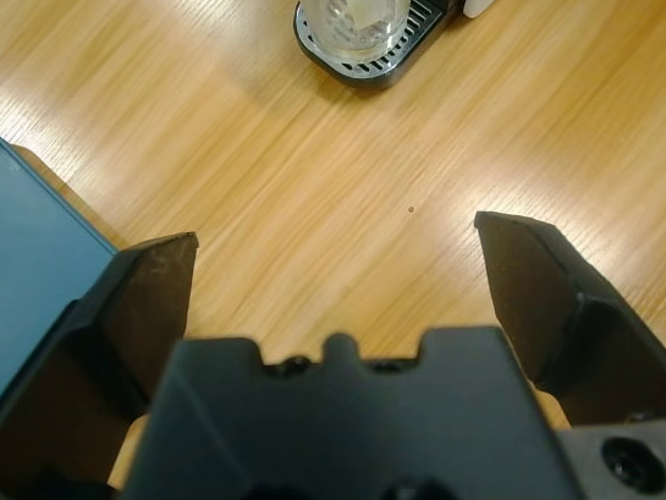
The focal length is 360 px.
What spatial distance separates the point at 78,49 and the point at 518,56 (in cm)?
33.5

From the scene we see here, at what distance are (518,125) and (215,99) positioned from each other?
0.714ft

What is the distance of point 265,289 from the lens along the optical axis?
0.826 feet

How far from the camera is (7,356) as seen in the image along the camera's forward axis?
264mm

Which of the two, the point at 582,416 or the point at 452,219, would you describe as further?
the point at 452,219

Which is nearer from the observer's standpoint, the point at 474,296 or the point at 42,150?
the point at 474,296

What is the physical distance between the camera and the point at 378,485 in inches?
1.54

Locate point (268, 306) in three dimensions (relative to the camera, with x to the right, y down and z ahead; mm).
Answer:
(-45, 39, 250)

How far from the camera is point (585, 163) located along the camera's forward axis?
0.789ft

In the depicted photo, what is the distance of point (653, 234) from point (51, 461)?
0.311 m

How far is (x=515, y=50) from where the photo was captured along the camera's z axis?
0.839 feet

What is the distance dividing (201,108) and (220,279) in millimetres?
129

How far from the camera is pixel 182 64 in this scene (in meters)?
0.280

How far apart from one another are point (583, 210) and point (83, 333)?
274 millimetres

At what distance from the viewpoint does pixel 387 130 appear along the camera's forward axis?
0.258 metres

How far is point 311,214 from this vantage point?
25.5 cm

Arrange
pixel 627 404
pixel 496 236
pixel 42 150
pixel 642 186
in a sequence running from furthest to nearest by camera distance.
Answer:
pixel 42 150 > pixel 642 186 > pixel 496 236 > pixel 627 404

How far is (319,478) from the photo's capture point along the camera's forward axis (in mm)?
40

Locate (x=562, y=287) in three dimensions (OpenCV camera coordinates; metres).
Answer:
(0.050, 0.008, 0.078)

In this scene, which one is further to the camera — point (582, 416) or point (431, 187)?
point (431, 187)

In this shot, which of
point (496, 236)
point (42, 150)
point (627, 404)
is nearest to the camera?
point (627, 404)

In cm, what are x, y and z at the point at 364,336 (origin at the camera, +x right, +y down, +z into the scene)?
(2.1, 5.8, 24.1)

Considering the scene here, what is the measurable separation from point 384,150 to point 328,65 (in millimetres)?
67
